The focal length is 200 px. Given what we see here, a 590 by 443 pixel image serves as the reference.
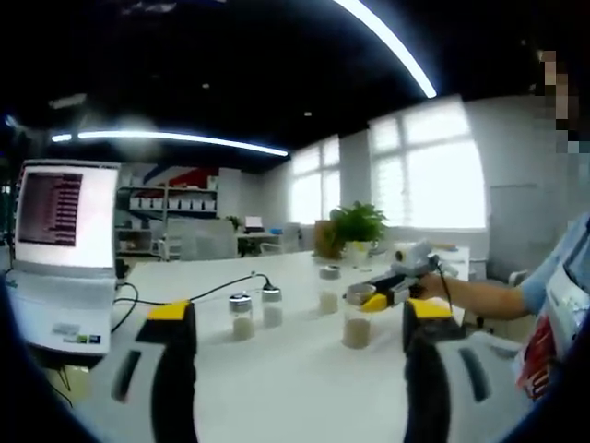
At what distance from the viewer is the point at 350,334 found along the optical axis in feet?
1.023

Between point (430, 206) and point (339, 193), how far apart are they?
164.2cm

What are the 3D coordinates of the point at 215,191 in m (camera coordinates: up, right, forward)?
(0.746, -2.325, 4.871)

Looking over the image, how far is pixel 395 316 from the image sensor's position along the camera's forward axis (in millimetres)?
413

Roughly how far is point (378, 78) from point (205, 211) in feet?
15.804

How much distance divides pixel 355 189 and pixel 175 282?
294.0cm

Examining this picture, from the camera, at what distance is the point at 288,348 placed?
0.312 meters

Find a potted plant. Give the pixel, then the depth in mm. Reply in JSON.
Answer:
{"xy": [358, 229], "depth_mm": 1095}

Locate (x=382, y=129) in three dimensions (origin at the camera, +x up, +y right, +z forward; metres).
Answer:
(1.407, 1.295, 2.610)

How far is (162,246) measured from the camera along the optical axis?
209.9 cm

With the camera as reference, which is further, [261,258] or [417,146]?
[417,146]

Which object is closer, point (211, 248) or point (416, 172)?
point (211, 248)

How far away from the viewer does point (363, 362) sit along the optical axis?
0.255 meters

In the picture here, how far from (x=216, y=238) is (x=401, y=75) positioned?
2899mm

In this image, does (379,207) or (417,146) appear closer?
(417,146)

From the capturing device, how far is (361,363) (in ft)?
0.833

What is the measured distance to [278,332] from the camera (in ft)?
1.217

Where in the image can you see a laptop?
(64, 250)

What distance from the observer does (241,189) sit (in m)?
5.366
